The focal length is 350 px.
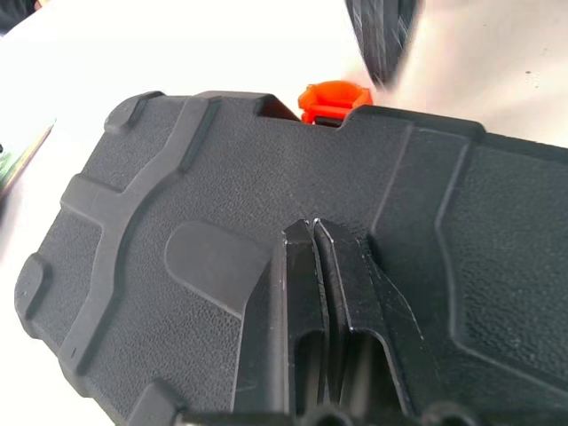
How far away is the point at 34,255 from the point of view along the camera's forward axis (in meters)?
0.182

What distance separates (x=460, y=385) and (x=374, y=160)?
0.065 metres

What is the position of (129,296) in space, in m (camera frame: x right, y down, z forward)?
(-0.060, 0.032, 0.135)

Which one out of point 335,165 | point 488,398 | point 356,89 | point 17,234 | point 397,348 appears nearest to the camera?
point 397,348

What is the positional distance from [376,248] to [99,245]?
12.1cm

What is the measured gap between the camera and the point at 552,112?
5.41 inches

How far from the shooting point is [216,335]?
11.0cm

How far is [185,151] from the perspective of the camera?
0.488ft

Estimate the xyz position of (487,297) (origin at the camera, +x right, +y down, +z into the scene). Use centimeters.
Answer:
(5.1, 2.1, 8.6)

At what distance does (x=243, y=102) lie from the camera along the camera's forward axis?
146 mm

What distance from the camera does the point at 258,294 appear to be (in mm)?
69

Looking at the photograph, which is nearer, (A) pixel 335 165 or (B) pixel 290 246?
(B) pixel 290 246

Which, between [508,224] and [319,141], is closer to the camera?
[508,224]

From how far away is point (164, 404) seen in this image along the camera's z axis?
111 mm

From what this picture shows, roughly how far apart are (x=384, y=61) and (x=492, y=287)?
9.7cm

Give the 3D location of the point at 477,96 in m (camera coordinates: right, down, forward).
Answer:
(0.086, -0.053, 0.153)

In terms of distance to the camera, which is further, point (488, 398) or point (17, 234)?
point (17, 234)

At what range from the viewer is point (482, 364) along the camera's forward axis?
0.081 metres

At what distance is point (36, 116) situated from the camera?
0.353 metres

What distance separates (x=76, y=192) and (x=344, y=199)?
0.143 m

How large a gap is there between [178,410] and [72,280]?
89 millimetres

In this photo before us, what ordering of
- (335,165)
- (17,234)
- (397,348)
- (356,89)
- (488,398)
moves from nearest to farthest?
(397,348)
(488,398)
(335,165)
(356,89)
(17,234)

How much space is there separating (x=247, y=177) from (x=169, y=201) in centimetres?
3.6
